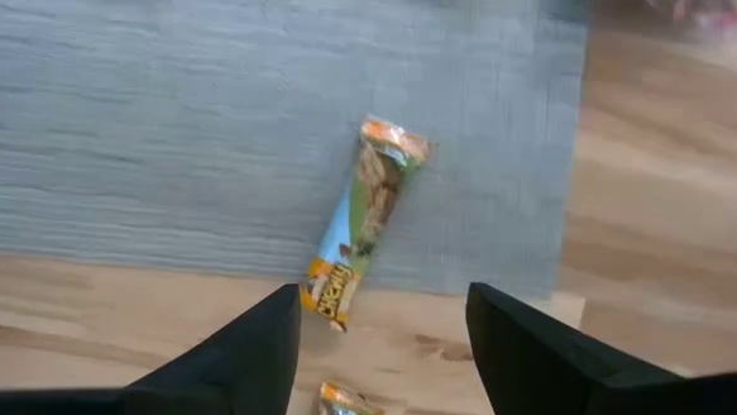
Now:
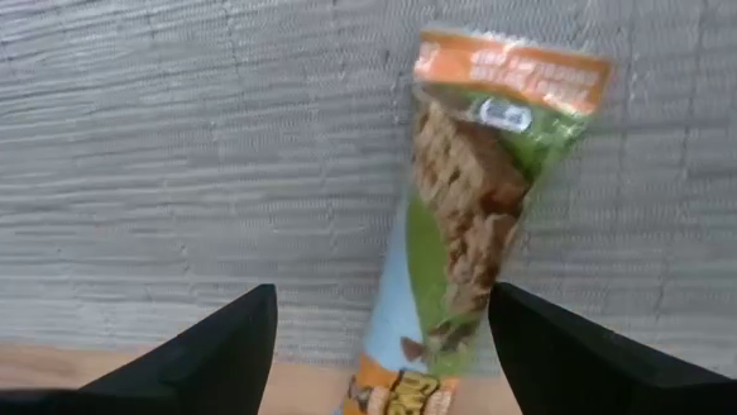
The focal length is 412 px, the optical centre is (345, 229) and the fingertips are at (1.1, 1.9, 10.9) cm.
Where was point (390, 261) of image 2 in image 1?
[340, 204]
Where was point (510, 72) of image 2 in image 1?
[398, 139]
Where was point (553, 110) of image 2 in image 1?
[411, 155]
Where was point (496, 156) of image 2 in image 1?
[390, 167]
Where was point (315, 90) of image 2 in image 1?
[315, 130]
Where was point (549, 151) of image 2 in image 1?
[409, 168]
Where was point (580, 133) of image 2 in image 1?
[420, 165]
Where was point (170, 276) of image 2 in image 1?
[204, 214]
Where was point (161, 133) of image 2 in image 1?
[225, 132]
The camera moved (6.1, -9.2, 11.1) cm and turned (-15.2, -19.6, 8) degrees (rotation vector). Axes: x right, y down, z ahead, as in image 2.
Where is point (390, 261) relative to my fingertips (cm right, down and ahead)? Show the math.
Match in image 1: (340, 204)
Lens distortion: small
Corrected for the turn = (340, 204) rotated by (15.2, 19.6, -8) degrees = (478, 75)
Parallax in y = 75 - 261 = -186 px
Pixels from centre = 75 - 229 = -154 px
Depth = (focal length * move down - pixels from centre * move ahead) / parallax = (412 * (-9.2) - (-154) * 11.1) / (-186) = (-3790.4 - (-1709.4)) / (-186) = -2081 / (-186) = 11.2 cm
Right of the camera = (x - centre x) * depth / focal length = (390 - 345) * 11.2 / 412 = 1.2 cm
Down from the camera = (y - centre y) * depth / focal length = (261 - 229) * 11.2 / 412 = 0.9 cm
From the fingertips = (right, down, depth) - fingertips = (1.2, 0.9, 11.2) - (1.1, 1.9, 10.9) = (0.1, -1.0, 0.3) cm
Is that point where the fingertips would close? maybe
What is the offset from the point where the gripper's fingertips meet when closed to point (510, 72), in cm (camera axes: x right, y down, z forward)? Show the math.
Match in image 1: (398, 139)
Lens distortion: small
Corrected for the turn = (398, 139) rotated by (15.2, 19.6, -8) degrees = (544, -25)
Parallax in y = -25 - 72 = -97 px
Pixels from centre = -25 - 229 = -254 px
Depth = (focal length * move down - pixels from centre * move ahead) / parallax = (412 * (-9.2) - (-254) * 11.1) / (-97) = (-3790.4 - (-2819.4)) / (-97) = -971 / (-97) = 10.0 cm
Right of the camera = (x - centre x) * depth / focal length = (510 - 345) * 10.0 / 412 = 4.0 cm
Down from the camera = (y - centre y) * depth / focal length = (72 - 229) * 10.0 / 412 = -3.8 cm
From the fingertips = (right, down, depth) - fingertips = (4.0, -3.8, 10.0) - (1.1, 1.9, 10.9) = (2.9, -5.7, -0.9) cm
Is that point where the fingertips would close? no
